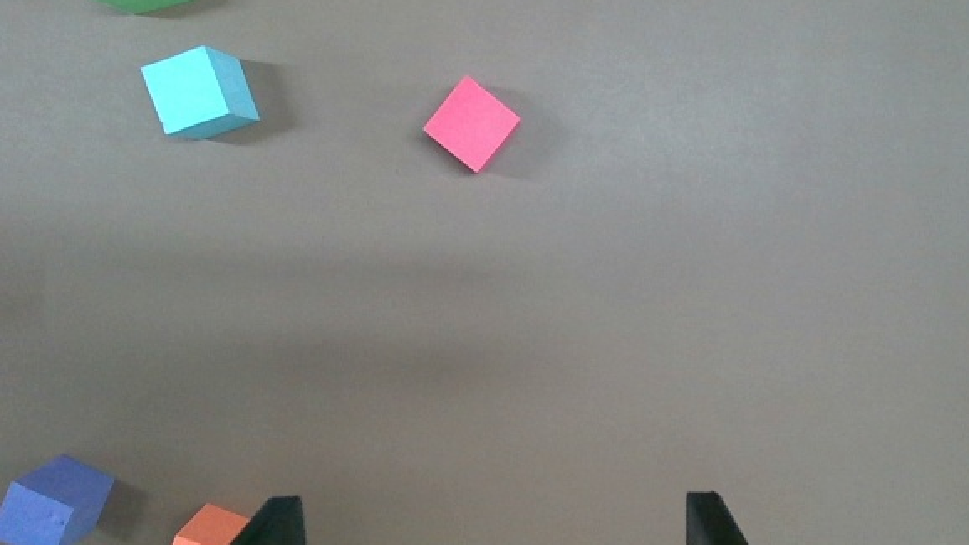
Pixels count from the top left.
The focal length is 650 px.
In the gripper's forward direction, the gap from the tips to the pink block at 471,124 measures 39 centimetres.
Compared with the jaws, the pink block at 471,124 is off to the left.
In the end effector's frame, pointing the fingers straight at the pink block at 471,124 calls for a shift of 4 centimetres to the left and 13 centimetres up.
